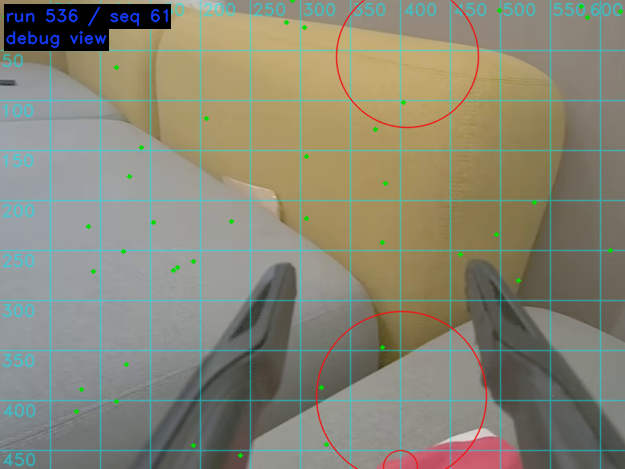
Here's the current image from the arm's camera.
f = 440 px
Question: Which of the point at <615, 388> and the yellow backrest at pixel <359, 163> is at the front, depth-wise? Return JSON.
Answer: {"value": "point at <615, 388>"}

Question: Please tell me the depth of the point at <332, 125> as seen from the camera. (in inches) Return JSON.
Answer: {"value_in": 28.8}

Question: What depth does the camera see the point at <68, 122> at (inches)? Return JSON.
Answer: {"value_in": 48.7}

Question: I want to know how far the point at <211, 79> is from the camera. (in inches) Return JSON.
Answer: {"value_in": 42.6}

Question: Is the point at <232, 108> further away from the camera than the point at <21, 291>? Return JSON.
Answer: {"value": true}

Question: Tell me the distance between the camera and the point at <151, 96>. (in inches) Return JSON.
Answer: {"value_in": 57.0}

